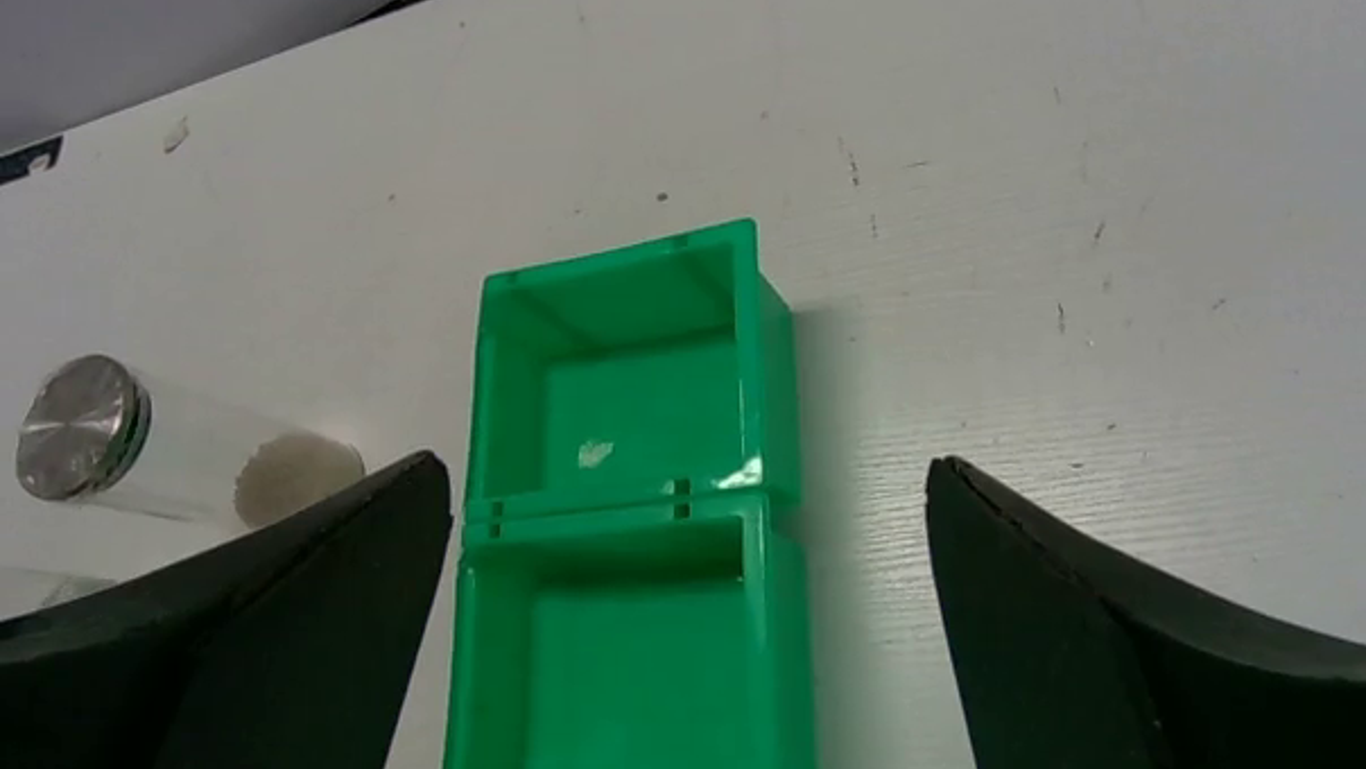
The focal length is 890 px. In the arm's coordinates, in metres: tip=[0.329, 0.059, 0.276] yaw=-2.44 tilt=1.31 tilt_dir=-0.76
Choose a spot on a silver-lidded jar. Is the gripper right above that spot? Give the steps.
Silver-lidded jar: pixel (114, 435)
Spot straight below the gripper: (946, 638)
Error right in the image ≈ -0.331 m
Error up in the image ≈ 0.083 m
Image right, in the arm's axes = (cos(yaw), sin(yaw)) = (cos(-2.44), sin(-2.44)) = (-0.764, -0.645)
Image up, in the arm's axes = (-sin(yaw), cos(yaw)) = (0.645, -0.764)
Move = error right × image right + error up × image up = -0.331 × (-0.764, -0.645) + 0.083 × (0.645, -0.764) = (0.306, 0.150) m
Goal = tip + move = (0.329, 0.059) + (0.306, 0.150) = (0.635, 0.209) m
Distance to move = √(0.306² + 0.150²) = 0.341 m
Lined up (within 0.02 m)? 0.341 ≥ 0.02, so no
